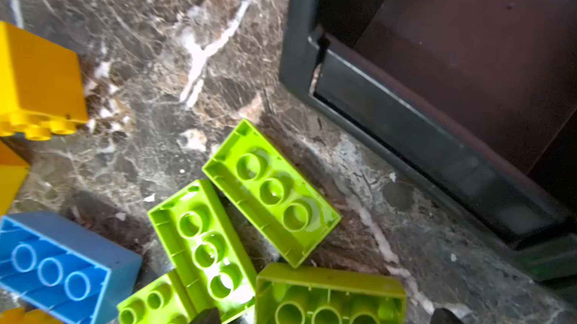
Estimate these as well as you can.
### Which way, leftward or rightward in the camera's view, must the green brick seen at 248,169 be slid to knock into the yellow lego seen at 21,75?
leftward

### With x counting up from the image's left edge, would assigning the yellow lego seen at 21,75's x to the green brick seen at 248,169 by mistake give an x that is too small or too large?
too small

